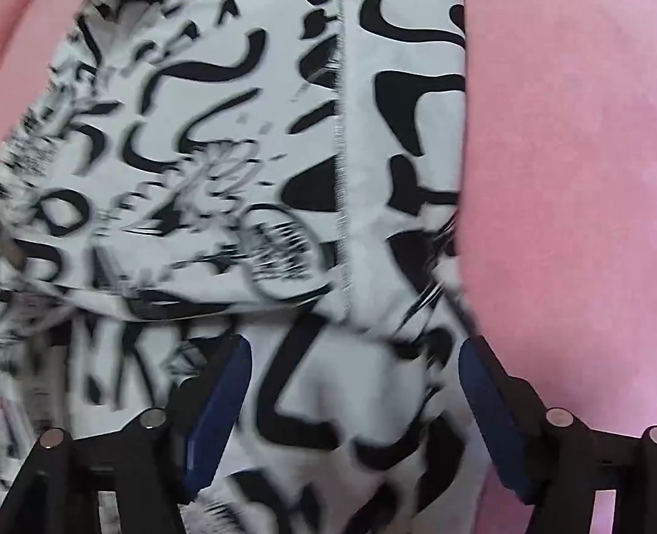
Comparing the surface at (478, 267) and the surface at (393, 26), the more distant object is the surface at (393, 26).
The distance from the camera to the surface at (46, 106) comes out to 38.2 cm.
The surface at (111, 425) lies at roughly 22.5 cm from the camera.
